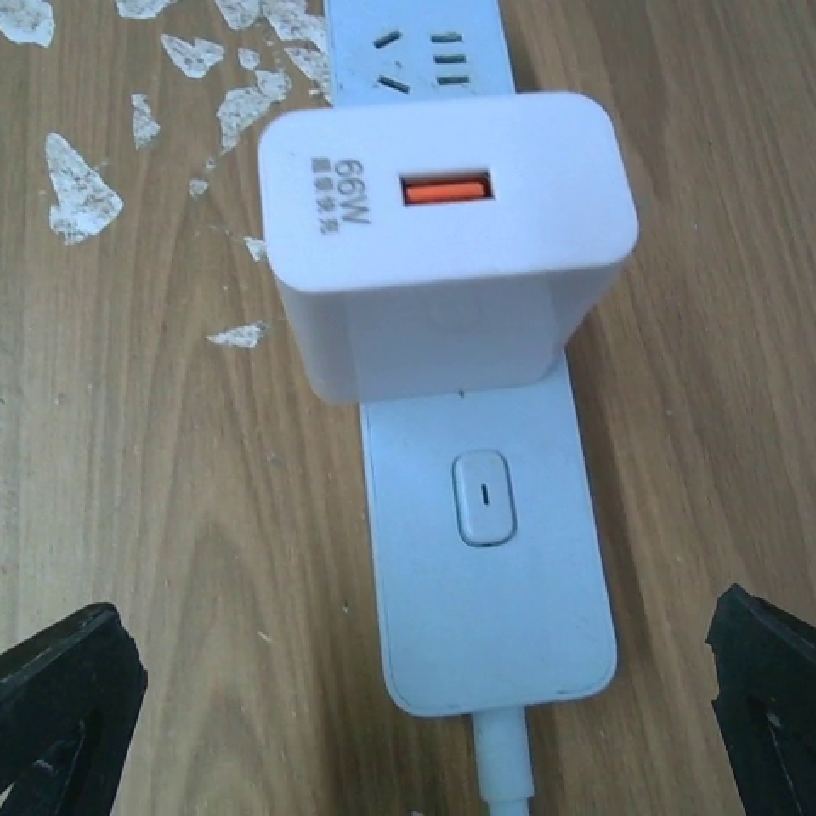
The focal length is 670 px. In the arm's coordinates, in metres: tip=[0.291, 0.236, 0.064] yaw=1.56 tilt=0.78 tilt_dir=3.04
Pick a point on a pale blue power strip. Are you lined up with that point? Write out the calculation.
Pale blue power strip: pixel (505, 624)
Where the gripper would land if lowered straight down: (412, 636)
Gap right in the picture: about 0.017 m
Gap up in the picture: about 0.002 m
Picture right, in the arm's axes = (cos(yaw), sin(yaw)) = (cos(1.56), sin(1.56)) = (0.011, 1.000)
Picture up, in the arm's axes = (-sin(yaw), cos(yaw)) = (-1.000, 0.011)
Move = gap right * picture right + gap up * picture up = 0.017 * (0.011, 1.000) + 0.002 * (-1.000, 0.011) = (-0.002, 0.017) m
Goal = tip + move = (0.291, 0.236) + (-0.002, 0.017) = (0.289, 0.253) m
Distance to move = sqrt((-0.002)^2 + 0.017^2) = 0.017 m
Lined up (within 0.02 m)? 0.017 < 0.02, so yes
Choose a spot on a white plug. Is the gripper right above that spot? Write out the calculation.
White plug: pixel (447, 237)
Where the gripper would land if lowered straight down: (412, 636)
Gap right in the picture: about 0.000 m
Gap up in the picture: about 0.051 m
Picture right, in the arm's axes = (cos(yaw), sin(yaw)) = (cos(1.56), sin(1.56)) = (0.011, 1.000)
Picture up, in the arm's axes = (-sin(yaw), cos(yaw)) = (-1.000, 0.011)
Move = gap right * picture right + gap up * picture up = 0.000 * (0.011, 1.000) + 0.051 * (-1.000, 0.011) = (-0.051, 0.001) m
Goal = tip + move = (0.291, 0.236) + (-0.051, 0.001) = (0.240, 0.237) m
Distance to move = sqrt((-0.051)^2 + 0.001^2) = 0.051 m
Lined up (within 0.02 m)? 0.051 >= 0.02, so no
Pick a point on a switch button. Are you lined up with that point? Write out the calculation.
Switch button: pixel (481, 476)
Where the gripper would land if lowered straight down: (412, 636)
Gap right in the picture: about 0.013 m
Gap up in the picture: about 0.029 m
Picture right, in the arm's axes = (cos(yaw), sin(yaw)) = (cos(1.56), sin(1.56)) = (0.011, 1.000)
Picture up, in the arm's axes = (-sin(yaw), cos(yaw)) = (-1.000, 0.011)
Move = gap right * picture right + gap up * picture up = 0.013 * (0.011, 1.000) + 0.029 * (-1.000, 0.011) = (-0.029, 0.013) m
Goal = tip + move = (0.291, 0.236) + (-0.029, 0.013) = (0.262, 0.249) m
Distance to move = sqrt((-0.029)^2 + 0.013^2) = 0.032 m
Lined up (within 0.02 m)? 0.032 >= 0.02, so no
